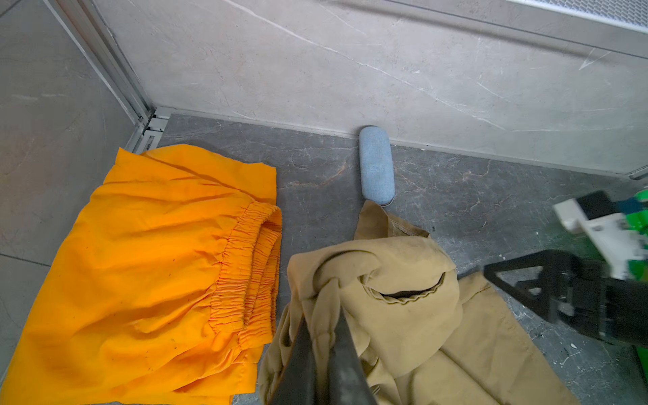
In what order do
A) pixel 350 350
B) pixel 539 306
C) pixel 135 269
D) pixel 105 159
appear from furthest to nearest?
1. pixel 105 159
2. pixel 135 269
3. pixel 539 306
4. pixel 350 350

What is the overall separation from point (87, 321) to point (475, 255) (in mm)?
558

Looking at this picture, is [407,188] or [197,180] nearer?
[197,180]

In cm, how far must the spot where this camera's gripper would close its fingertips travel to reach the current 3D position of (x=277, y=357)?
4.0

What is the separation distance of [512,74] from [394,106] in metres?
0.192

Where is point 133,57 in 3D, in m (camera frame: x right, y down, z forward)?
(-0.320, -0.211, 0.379)

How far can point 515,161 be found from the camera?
526 mm

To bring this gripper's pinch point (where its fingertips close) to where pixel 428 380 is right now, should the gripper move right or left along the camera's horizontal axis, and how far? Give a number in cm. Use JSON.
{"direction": "right", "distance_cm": 13.5}

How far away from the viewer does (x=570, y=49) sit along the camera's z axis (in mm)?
342

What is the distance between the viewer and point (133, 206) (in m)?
0.315

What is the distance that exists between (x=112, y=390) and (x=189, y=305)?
96mm

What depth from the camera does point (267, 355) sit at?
0.391 feet

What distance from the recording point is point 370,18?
1.042ft

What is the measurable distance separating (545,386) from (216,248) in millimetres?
488

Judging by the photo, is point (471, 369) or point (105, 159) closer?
point (471, 369)

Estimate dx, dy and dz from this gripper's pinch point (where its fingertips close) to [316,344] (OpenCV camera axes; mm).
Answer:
(-2, -6, -22)

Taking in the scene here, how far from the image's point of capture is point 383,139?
1.459 feet

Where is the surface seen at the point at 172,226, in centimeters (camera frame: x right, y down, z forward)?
(-20.7, 4.4, 31.0)

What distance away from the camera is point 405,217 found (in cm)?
41.5

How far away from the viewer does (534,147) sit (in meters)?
0.521

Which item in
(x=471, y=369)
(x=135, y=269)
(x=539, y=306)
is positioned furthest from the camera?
(x=471, y=369)

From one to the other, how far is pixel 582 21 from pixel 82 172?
0.762m

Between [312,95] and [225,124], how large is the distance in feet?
0.582

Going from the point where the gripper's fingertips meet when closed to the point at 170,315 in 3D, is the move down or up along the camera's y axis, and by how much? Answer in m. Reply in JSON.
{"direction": "down", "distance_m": 0.078}

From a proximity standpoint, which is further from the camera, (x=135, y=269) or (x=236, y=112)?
(x=236, y=112)

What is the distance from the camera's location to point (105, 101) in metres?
0.384

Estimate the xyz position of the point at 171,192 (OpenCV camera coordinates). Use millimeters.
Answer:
(-224, 0, 333)
